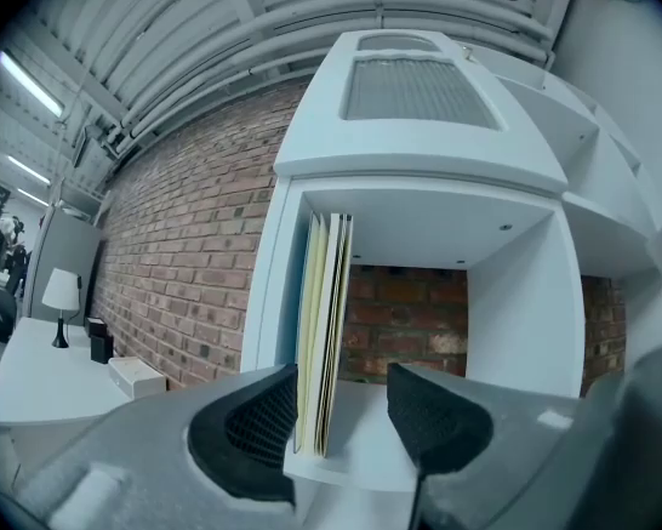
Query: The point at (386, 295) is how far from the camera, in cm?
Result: ~40.9 cm
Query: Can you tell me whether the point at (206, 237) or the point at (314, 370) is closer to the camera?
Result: The point at (314, 370)
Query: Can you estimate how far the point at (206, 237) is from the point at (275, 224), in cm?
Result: ~60.6 cm
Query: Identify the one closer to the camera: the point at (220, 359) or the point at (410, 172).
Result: The point at (410, 172)
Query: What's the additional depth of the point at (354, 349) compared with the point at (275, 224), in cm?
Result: ~23.2 cm
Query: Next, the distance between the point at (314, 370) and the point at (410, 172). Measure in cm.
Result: ~18.2 cm
